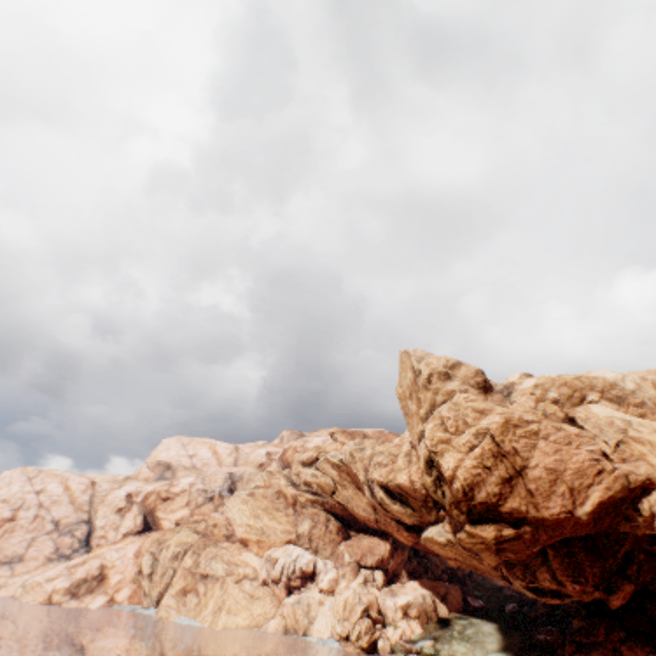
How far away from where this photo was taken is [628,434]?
2628 inches

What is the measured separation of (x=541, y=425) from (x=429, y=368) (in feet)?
56.1

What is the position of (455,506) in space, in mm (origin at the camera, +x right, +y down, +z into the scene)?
(15390, 21928, 64950)

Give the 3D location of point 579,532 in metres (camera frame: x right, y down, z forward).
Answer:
(28.97, 23.94, 61.76)

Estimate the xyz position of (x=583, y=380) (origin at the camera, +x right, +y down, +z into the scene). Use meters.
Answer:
(34.21, 7.75, 74.98)

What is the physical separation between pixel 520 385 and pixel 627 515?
21411 millimetres

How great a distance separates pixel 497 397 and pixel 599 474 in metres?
19.0

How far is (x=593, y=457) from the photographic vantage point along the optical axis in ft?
199

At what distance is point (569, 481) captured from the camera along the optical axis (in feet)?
195

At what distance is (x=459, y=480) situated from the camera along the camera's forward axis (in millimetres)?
62262

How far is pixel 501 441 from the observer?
61.9 m

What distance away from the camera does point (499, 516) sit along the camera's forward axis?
203 feet

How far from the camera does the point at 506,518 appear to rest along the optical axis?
61.5 m

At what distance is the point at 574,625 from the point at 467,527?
25.3 meters

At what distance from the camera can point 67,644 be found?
71.8 metres

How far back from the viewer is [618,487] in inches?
2326
